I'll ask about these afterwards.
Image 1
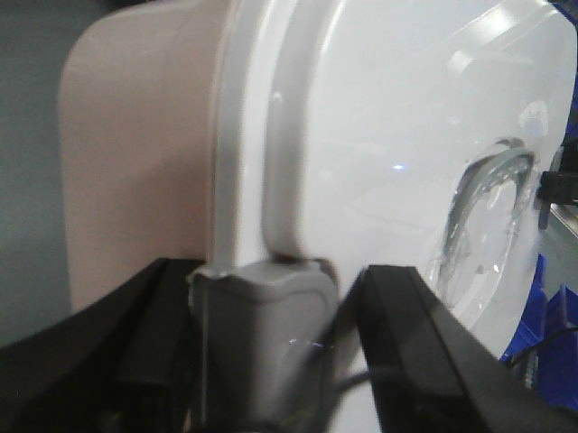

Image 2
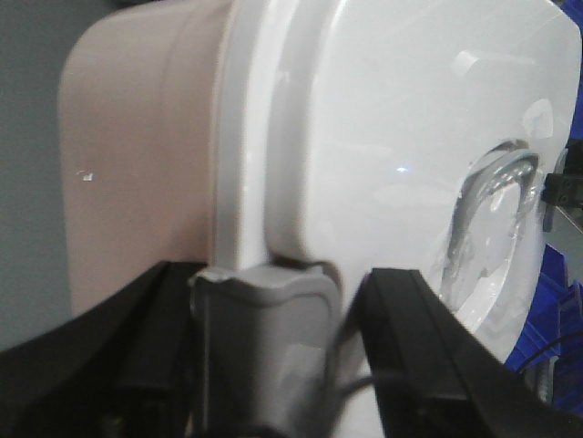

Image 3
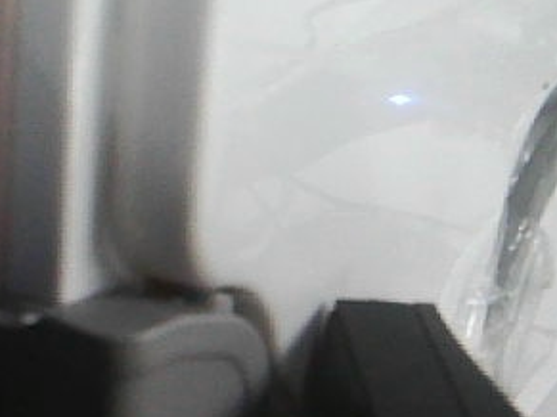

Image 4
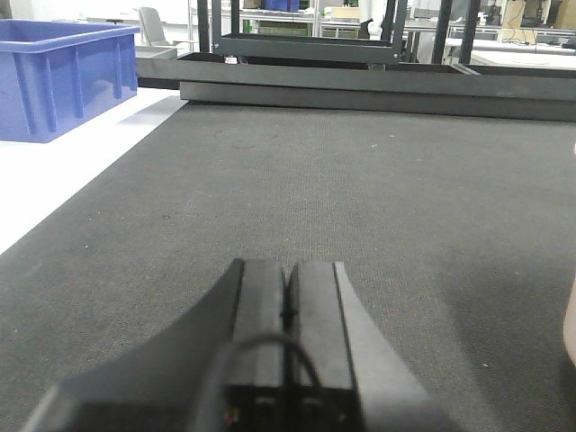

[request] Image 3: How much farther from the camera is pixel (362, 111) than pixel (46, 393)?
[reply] 3.2cm
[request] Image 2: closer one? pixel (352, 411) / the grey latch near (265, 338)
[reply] The grey latch near (265, 338)
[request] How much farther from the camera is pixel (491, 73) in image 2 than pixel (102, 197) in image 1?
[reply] 2.1cm
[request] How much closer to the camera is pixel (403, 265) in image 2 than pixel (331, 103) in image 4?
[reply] 81.1cm
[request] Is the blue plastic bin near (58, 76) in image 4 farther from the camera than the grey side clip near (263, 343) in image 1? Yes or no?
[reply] Yes
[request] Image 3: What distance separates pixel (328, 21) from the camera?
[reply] 10.5cm
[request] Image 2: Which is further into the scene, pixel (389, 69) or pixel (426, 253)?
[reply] Pixel (426, 253)
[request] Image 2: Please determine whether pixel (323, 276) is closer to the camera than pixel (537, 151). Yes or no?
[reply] Yes
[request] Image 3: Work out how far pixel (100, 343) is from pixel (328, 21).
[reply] 4.5cm
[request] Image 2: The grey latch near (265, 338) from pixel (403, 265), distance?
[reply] 6.3cm
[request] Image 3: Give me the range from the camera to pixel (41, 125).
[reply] 9.0cm
